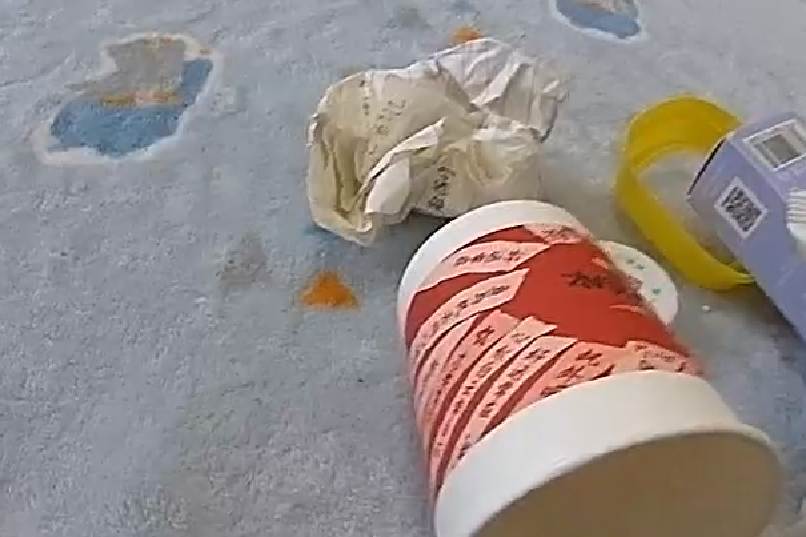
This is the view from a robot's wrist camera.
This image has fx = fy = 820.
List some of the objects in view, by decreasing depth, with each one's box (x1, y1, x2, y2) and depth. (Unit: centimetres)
yellow tape roll: [615, 96, 753, 292], 26.0 cm
crumpled white paper: [308, 40, 565, 244], 23.5 cm

